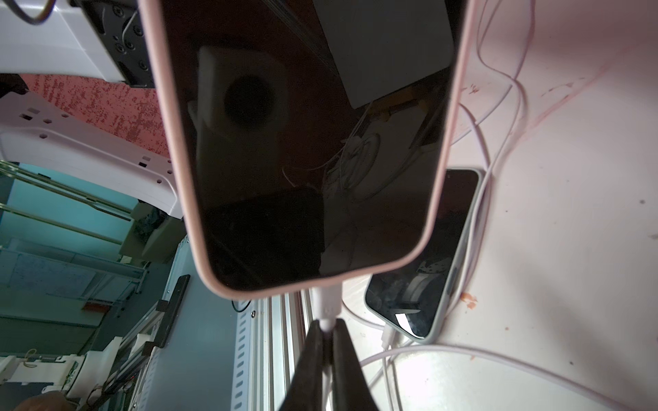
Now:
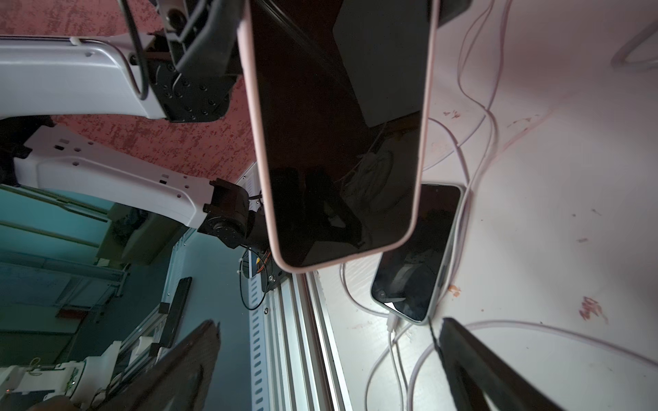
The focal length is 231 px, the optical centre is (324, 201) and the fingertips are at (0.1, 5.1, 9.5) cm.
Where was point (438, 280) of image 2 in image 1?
[447, 285]
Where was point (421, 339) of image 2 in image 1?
[423, 361]
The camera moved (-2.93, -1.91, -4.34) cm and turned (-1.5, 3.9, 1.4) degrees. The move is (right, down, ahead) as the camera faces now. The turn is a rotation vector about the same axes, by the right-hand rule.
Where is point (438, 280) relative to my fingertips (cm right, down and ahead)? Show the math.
In image 1: (447, 285)
Lens distortion: small
Corrected for the turn = (447, 285) rotated by (1.5, -3.9, -1.4) degrees = (428, 273)
Shift in x = 428 - 438 = -10 px
Pixels from centre = 428 - 324 = 104 px
Depth = (focal length * move right - pixels from centre * move ahead) / shift = (231 * (-2.93) - 104 * (-4.34)) / (-10) = (-676.83 - (-451.36)) / (-10) = -225.47 / (-10) = 22.5 cm
Right of the camera ≈ 11.1 cm
Down from the camera ≈ 7.2 cm
Offset = (right, down, depth) - fingertips = (11.1, 7.2, 22.5) - (0.1, 5.1, 9.5) = (11.0, 2.1, 13.0) cm
Would the fingertips close on that exact spot? no
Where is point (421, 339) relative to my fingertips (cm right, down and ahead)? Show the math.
In image 1: (423, 361)
Lens distortion: small
Corrected for the turn = (423, 361) rotated by (1.5, -3.9, -1.4) degrees = (407, 346)
Shift in x = 407 - 421 = -14 px
Pixels from centre = 407 - 324 = 83 px
Depth = (focal length * move right - pixels from centre * move ahead) / shift = (231 * (-2.93) - 83 * (-4.34)) / (-14) = (-676.83 - (-360.22)) / (-14) = -316.61 / (-14) = 22.6 cm
Right of the camera ≈ 9.4 cm
Down from the camera ≈ 12.6 cm
Offset = (right, down, depth) - fingertips = (9.4, 12.6, 22.6) - (0.1, 5.1, 9.5) = (9.3, 7.5, 13.1) cm
Would the fingertips close on that exact spot? no
